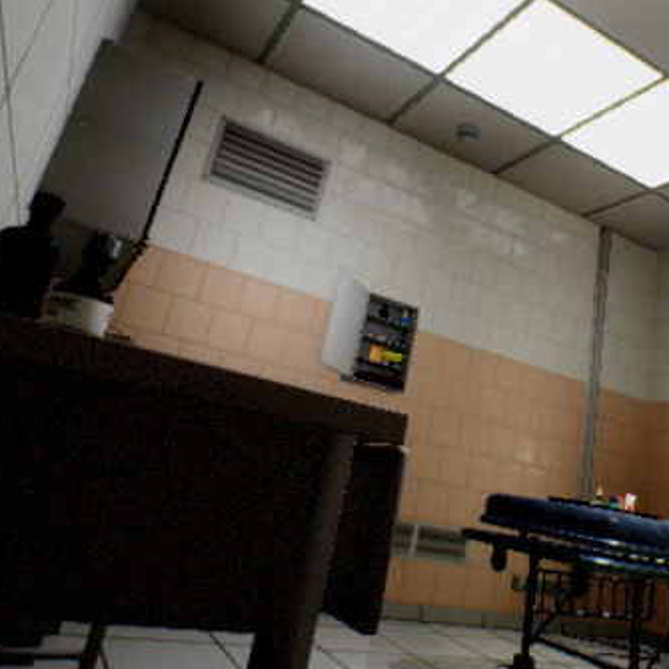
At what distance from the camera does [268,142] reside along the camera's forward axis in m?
4.31

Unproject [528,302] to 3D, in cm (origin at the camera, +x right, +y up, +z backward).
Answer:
(158, 27, -502)

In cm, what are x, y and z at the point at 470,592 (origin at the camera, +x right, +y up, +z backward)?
(96, -174, -454)

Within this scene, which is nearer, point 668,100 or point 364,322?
point 668,100

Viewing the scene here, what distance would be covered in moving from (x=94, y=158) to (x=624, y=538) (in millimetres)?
2575

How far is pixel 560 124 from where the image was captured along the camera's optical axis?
4095mm

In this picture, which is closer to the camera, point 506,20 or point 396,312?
point 506,20

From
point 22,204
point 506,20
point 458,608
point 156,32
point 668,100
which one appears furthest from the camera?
point 458,608

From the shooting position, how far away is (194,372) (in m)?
0.81

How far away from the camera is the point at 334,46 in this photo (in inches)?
154

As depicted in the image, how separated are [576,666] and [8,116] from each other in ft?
12.9

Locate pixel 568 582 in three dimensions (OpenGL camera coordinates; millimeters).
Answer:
(1759, -1820, -4804)

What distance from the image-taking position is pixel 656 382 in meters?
5.38

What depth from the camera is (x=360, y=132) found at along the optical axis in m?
4.60

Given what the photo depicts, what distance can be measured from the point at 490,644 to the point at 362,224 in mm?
2790

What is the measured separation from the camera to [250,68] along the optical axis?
4.33 meters

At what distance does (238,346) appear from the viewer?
13.5 feet

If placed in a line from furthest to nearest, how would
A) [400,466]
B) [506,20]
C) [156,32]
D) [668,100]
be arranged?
[156,32] → [668,100] → [506,20] → [400,466]

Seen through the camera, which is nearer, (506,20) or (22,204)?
(22,204)

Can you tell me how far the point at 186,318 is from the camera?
4.01m

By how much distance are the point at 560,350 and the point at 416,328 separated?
1.47 metres

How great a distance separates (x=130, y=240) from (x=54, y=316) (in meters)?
1.96

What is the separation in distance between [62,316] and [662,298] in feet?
18.8
